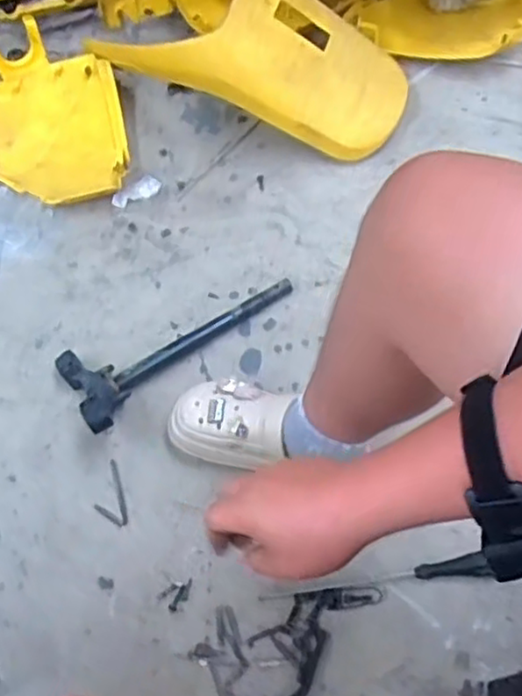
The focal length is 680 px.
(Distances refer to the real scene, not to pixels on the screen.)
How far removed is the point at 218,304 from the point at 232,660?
20.30 inches

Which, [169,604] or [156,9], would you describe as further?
[156,9]

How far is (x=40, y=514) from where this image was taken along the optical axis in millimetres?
908

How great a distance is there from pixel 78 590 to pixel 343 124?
0.835 metres

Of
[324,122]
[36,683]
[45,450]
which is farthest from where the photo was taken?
[324,122]

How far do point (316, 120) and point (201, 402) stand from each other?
21.29 inches

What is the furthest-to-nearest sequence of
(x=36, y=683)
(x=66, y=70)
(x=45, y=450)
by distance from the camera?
1. (x=66, y=70)
2. (x=45, y=450)
3. (x=36, y=683)

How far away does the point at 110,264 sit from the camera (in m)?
1.123

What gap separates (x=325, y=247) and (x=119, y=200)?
0.366 metres

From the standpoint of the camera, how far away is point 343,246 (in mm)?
1101

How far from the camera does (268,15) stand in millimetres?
1104

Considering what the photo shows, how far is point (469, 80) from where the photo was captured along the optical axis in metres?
1.261

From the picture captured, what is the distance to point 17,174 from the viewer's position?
1235mm

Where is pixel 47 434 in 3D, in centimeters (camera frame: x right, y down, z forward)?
(-30.7, 12.5, 96.0)

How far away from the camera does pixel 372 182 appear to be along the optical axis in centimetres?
117.1

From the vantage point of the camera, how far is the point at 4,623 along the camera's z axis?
0.842 meters

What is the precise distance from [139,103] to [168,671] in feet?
3.182

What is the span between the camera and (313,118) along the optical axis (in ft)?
3.736

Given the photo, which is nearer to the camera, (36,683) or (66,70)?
(36,683)

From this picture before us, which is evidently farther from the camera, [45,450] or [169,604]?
[45,450]

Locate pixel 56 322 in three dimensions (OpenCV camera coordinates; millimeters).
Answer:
(-326, -40, 1066)

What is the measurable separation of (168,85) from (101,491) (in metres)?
0.757

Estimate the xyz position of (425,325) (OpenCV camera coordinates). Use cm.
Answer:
(11.2, -1.6, 47.0)
